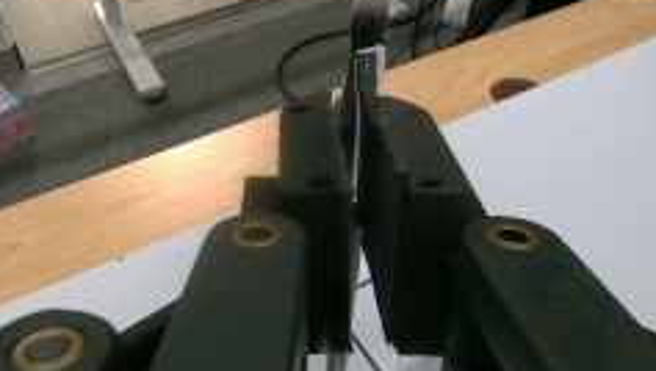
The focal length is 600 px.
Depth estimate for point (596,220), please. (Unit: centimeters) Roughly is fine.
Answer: Somewhere near 39 cm.
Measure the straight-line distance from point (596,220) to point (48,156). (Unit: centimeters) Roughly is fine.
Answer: My estimate is 129 cm.
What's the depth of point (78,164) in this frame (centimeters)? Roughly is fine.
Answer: That's 136 cm.
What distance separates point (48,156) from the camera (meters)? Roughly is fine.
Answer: Estimated at 1.38 m.
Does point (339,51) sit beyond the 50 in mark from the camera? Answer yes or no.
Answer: yes
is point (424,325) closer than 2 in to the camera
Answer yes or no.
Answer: no
